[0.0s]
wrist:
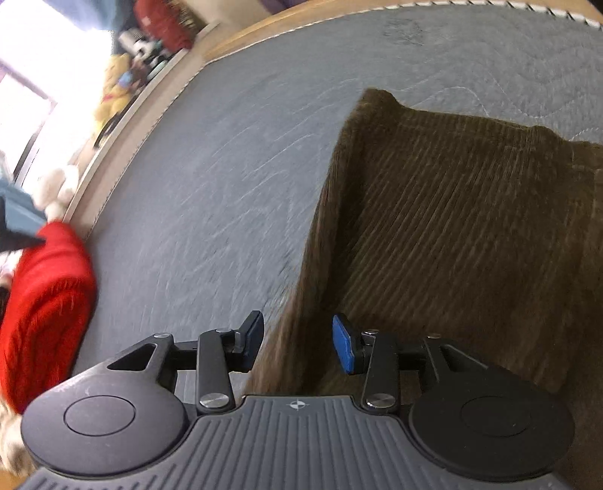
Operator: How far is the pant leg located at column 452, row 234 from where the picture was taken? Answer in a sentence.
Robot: The camera's distance to the pant leg located at column 452, row 234 comes out to 0.147 metres.
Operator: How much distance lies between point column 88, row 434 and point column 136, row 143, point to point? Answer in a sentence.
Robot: Measured in 3D, the distance from point column 88, row 434 to point column 136, row 143 is 1.188 metres.
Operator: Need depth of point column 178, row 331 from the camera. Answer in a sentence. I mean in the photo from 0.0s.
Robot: The distance from the camera to point column 178, row 331 is 0.321 metres.
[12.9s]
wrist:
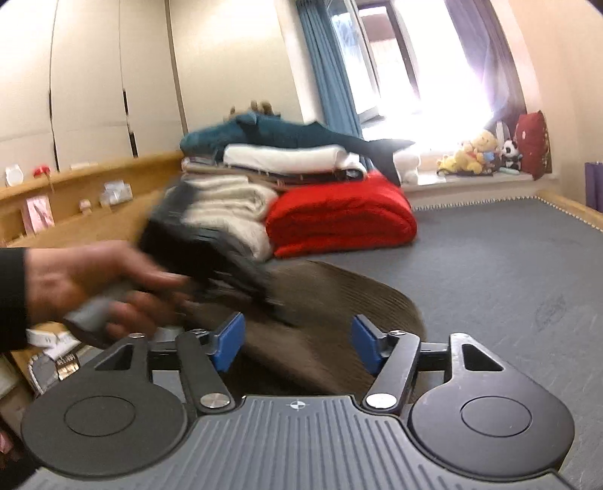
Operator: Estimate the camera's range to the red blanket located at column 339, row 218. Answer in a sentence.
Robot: From the lens, the red blanket located at column 339, row 218 is about 1.032 metres away.
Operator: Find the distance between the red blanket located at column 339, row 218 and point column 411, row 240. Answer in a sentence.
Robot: The 3D distance between the red blanket located at column 339, row 218 and point column 411, row 240 comes to 0.290 metres.
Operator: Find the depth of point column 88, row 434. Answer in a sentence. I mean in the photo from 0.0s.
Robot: Point column 88, row 434 lies at roughly 0.037 metres from the camera.
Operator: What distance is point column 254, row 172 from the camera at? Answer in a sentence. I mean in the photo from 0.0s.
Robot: From the lens, point column 254, row 172 is about 0.361 metres away.
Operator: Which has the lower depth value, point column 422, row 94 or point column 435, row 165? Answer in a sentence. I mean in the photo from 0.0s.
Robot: Of point column 422, row 94 and point column 435, row 165, the camera is closer to point column 435, row 165.
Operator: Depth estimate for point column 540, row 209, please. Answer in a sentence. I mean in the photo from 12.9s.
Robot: The camera's distance to point column 540, row 209 comes out to 0.989 metres.
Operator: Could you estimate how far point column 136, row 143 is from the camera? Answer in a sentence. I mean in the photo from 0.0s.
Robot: The range from the camera to point column 136, row 143 is 0.939 metres.
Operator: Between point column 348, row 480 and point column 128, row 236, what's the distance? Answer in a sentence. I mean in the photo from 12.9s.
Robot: Measured in 3D, the distance from point column 348, row 480 to point column 128, row 236 is 1.320 metres.
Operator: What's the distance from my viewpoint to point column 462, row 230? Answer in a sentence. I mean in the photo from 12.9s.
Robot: Measured from the camera, point column 462, row 230 is 1.001 metres away.
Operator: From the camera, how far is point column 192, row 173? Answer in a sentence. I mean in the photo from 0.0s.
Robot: From the lens, point column 192, row 173 is about 0.489 metres away.
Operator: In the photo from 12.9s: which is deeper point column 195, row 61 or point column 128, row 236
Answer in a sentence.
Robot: Between point column 195, row 61 and point column 128, row 236, the greater distance from the camera belongs to point column 195, row 61.
